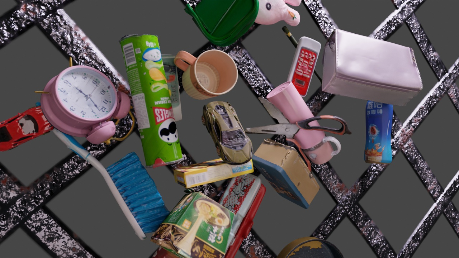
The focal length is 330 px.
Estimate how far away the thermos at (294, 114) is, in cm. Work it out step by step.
Opposite edges: (274, 88), (331, 159)
True span parallel to the image plane ≈ 20.3 cm
Apparent span = √((331 - 274)² + (159 - 88)²) = 91 px
Distance from the camera = focal length · true span / apparent span = 330 · 20.3 / 91 = 73.6 cm
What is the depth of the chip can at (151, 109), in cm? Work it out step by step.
Opposite edges: (137, 34), (165, 165)
True span parallel to the image plane ≈ 24.4 cm
Apparent span = √((165 - 137)² + (165 - 34)²) = 134 px
Distance from the camera = focal length · true span / apparent span = 330 · 24.4 / 134 = 60.1 cm
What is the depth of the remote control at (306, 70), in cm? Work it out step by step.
Opposite edges: (316, 40), (299, 94)
True span parallel to the image plane ≈ 13.2 cm
Apparent span = √((316 - 299)² + (94 - 40)²) = 57 px
Distance from the camera = focal length · true span / apparent span = 330 · 13.2 / 57 = 76.4 cm
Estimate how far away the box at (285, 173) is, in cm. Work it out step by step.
Opposite edges: (261, 143), (312, 200)
True span parallel to the image plane ≈ 15.9 cm
Apparent span = √((312 - 261)² + (200 - 143)²) = 76 px
Distance from the camera = focal length · true span / apparent span = 330 · 15.9 / 76 = 69.0 cm
